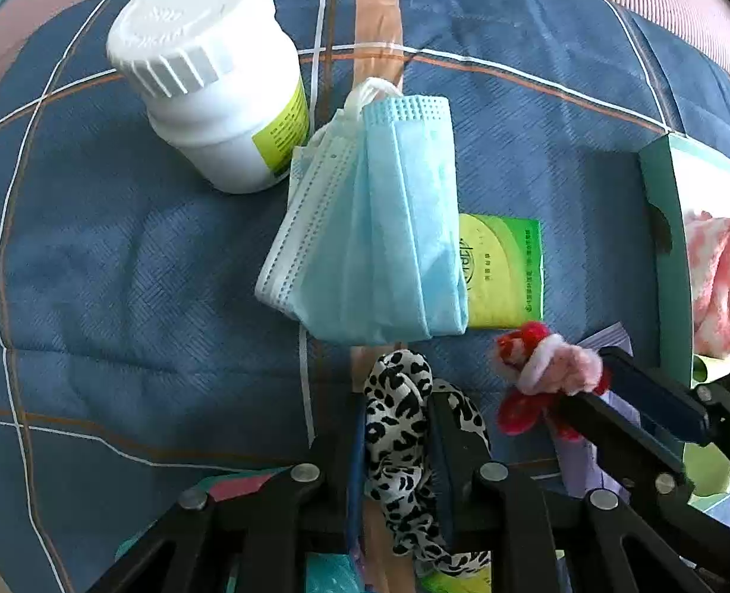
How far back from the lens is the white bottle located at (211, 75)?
7.8 cm.
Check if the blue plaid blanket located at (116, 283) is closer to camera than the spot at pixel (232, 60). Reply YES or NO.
NO.
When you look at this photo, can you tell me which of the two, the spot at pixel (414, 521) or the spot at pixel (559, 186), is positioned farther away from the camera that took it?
The spot at pixel (559, 186).
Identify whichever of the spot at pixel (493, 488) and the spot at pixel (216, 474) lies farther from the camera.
The spot at pixel (216, 474).
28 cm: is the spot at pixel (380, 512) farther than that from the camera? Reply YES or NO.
NO.
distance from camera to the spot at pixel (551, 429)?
14.6 cm.
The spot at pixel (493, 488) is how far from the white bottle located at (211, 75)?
12.3 cm.
